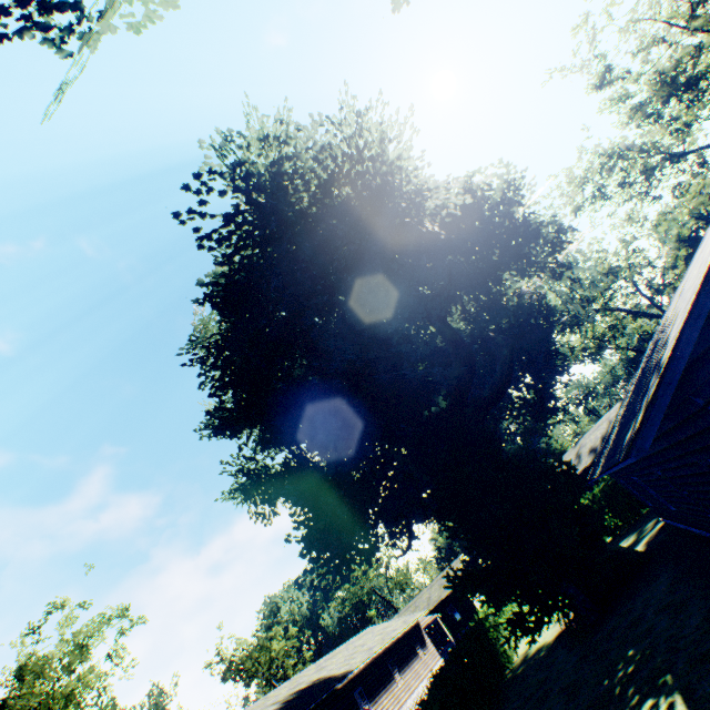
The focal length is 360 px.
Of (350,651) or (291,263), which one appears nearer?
(291,263)

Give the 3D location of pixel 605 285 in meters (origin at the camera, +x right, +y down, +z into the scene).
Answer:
(23.23, -6.44, 32.97)

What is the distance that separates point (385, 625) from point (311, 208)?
3749cm

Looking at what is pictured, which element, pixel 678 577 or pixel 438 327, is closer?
pixel 678 577

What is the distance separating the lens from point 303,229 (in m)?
16.6

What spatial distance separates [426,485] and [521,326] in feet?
44.8

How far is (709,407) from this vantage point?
4949mm

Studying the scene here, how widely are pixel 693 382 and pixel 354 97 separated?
15.4 m

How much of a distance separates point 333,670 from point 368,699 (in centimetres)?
278

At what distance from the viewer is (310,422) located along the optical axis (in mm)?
22500

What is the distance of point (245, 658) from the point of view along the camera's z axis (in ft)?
193

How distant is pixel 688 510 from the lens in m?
11.9

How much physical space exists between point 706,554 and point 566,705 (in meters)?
6.71

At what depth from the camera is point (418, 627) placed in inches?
1309

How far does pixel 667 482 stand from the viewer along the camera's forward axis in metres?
10.8

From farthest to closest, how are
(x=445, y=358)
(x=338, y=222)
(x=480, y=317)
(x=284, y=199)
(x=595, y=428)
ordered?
(x=595, y=428), (x=445, y=358), (x=480, y=317), (x=284, y=199), (x=338, y=222)

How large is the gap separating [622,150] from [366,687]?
41317 millimetres

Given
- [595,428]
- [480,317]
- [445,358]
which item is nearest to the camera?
[480,317]

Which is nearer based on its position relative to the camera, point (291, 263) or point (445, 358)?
point (291, 263)

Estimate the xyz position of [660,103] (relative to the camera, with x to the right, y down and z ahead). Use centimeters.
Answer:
(2163, -1778, 2512)

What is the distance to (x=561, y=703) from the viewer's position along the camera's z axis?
34.9 ft

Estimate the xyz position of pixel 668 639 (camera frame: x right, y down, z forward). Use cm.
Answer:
(812, 737, 920)

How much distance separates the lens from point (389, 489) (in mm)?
19844
